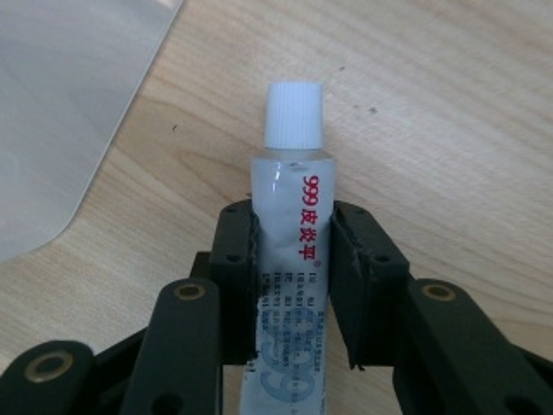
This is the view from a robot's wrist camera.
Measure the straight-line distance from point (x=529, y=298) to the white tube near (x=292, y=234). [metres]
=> Straight line: 0.087 metres.
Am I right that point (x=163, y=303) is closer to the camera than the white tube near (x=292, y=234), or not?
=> yes
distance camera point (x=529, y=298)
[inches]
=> The depth is 4.8 inches.
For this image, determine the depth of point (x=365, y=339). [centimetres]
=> Its depth is about 7.6 centimetres.
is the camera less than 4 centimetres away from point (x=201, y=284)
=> no
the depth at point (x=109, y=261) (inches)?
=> Somewhere near 4.8 inches.
